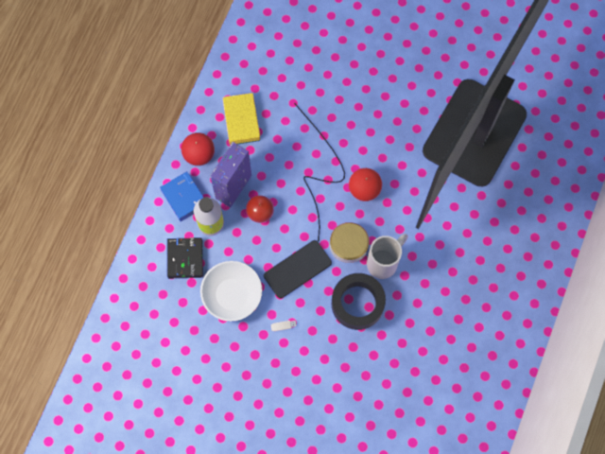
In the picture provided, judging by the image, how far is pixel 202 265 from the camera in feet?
8.03

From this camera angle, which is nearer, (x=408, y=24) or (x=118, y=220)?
(x=408, y=24)

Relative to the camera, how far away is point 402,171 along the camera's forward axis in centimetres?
251.6

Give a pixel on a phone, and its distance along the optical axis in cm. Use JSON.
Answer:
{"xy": [297, 269], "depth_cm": 244.5}

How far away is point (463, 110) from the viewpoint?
254.6 cm

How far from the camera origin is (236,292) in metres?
2.44

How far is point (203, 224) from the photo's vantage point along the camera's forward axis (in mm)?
2391

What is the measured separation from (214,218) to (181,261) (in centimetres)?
13.3

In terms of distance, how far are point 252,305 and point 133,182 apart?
944 mm

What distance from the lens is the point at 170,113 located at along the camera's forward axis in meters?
3.28

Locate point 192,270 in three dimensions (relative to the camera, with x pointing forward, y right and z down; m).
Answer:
(2.424, -0.236, 0.092)

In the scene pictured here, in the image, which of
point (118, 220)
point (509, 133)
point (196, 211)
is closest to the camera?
point (196, 211)

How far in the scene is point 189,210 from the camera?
245.8 centimetres

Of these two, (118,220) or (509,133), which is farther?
(118,220)

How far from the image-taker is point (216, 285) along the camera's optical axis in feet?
7.99

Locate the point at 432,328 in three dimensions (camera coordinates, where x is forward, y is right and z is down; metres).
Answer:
(2.419, 0.278, 0.217)

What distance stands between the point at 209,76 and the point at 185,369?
2.202 feet

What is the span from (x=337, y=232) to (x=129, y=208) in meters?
0.95

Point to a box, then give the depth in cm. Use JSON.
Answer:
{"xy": [184, 257], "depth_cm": 243.2}
